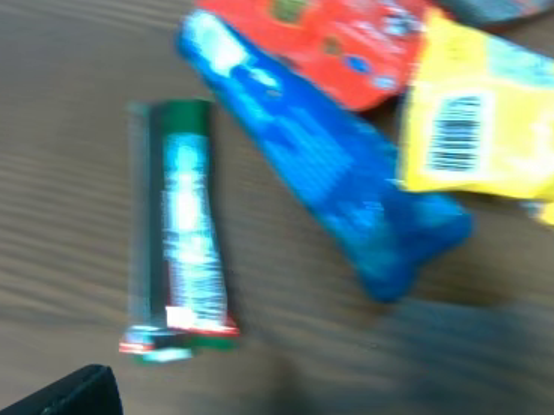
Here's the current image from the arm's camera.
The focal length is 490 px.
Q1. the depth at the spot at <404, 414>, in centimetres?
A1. 17.8 cm.

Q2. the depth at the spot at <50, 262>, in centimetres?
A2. 22.6 cm.

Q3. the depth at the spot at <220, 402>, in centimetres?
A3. 18.6 cm.

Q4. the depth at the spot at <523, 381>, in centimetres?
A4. 18.1 cm.

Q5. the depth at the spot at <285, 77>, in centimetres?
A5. 22.3 cm.

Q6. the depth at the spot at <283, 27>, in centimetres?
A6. 23.8 cm.

